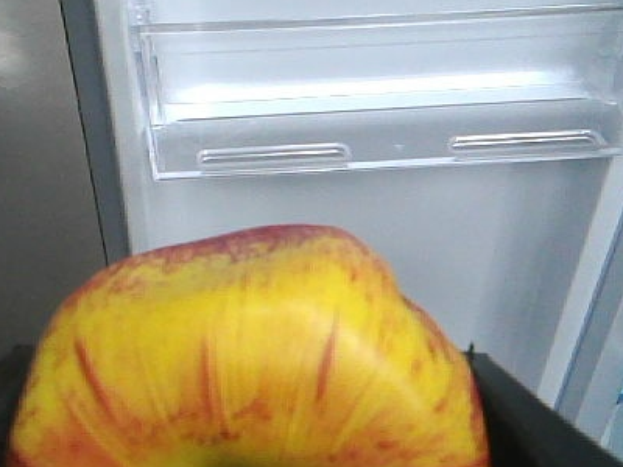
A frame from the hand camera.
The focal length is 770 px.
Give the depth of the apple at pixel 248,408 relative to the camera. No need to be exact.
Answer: The depth is 0.09 meters.
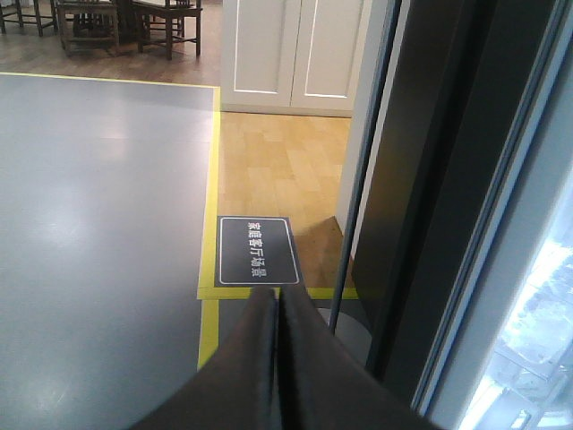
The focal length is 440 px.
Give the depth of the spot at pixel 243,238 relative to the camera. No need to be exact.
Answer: The depth is 1.78 meters.
